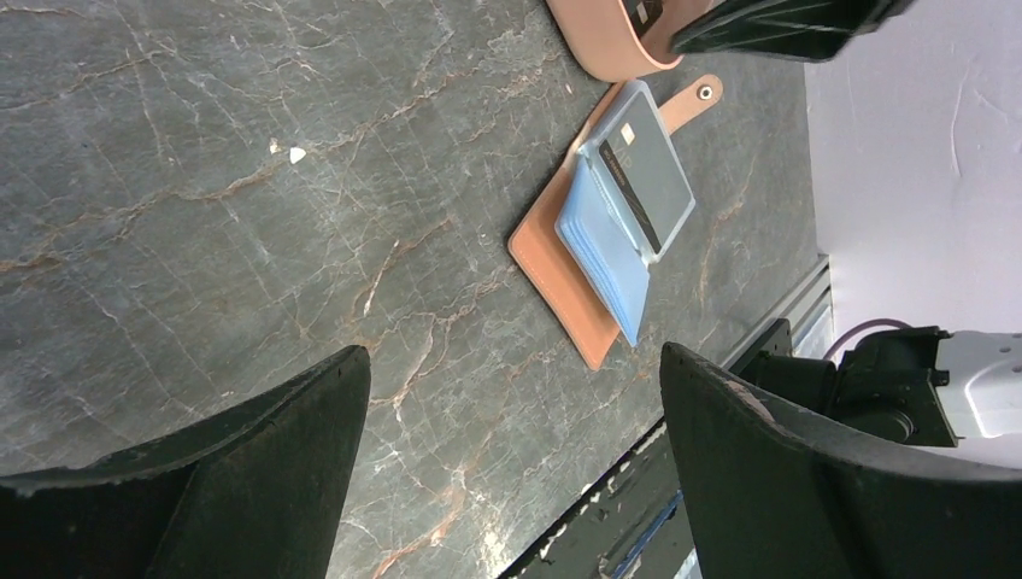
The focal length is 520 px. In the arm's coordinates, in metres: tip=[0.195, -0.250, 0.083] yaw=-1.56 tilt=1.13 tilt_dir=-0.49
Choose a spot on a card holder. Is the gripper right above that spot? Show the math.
Card holder: at (538, 250)
Where the gripper would land: (374, 344)
Gap right in the picture ≈ 0.086 m
Gap up in the picture ≈ 0.042 m
Picture right, in the arm's axes = (cos(yaw), sin(yaw)) = (cos(-1.56), sin(-1.56)) = (0.011, -1.000)
Picture up, in the arm's axes = (-sin(yaw), cos(yaw)) = (1.000, 0.011)
Move = gap right × picture right + gap up × picture up = 0.086 × (0.011, -1.000) + 0.042 × (1.000, 0.011) = (0.043, -0.086) m
New position = tip + move = (0.195, -0.250) + (0.043, -0.086) = (0.238, -0.336) m
Length of the move = √(0.043² + (-0.086)²) = 0.096 m
Lined up (within 0.02 m)? 0.096 ≥ 0.02, so no
